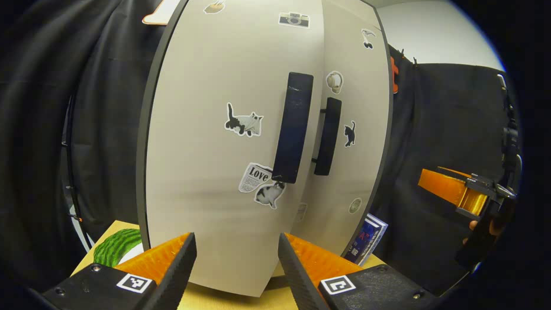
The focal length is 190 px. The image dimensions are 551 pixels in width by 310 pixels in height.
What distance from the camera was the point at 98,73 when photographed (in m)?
0.396

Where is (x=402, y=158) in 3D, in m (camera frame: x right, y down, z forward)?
(0.621, 0.017, 0.769)

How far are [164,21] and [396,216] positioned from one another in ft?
4.378

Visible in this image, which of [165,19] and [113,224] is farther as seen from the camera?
[113,224]

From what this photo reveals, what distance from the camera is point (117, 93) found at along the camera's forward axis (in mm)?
472

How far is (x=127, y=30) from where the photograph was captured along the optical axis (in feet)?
1.340

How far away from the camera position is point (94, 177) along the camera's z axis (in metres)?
0.480

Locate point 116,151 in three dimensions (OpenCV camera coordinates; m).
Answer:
(-0.579, -0.014, 0.519)

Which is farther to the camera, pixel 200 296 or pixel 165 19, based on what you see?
pixel 165 19

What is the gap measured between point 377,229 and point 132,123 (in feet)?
2.914

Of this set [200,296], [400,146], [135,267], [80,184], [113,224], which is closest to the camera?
[135,267]

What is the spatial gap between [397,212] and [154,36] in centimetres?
130.4

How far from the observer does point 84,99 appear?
1.266 feet

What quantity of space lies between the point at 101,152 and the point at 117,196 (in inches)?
8.43

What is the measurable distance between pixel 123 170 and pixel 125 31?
0.658m

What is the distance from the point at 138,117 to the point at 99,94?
20.4 cm

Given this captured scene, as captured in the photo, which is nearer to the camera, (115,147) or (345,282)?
(345,282)

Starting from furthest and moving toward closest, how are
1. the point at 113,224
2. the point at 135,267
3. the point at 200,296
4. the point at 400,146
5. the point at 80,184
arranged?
the point at 400,146 → the point at 113,224 → the point at 80,184 → the point at 200,296 → the point at 135,267

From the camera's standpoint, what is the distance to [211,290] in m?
0.362

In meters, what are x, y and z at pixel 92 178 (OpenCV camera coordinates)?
(-0.699, 0.108, 0.473)

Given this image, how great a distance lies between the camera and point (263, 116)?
7.80 inches

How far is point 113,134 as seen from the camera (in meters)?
0.500

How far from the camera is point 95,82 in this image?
0.399m
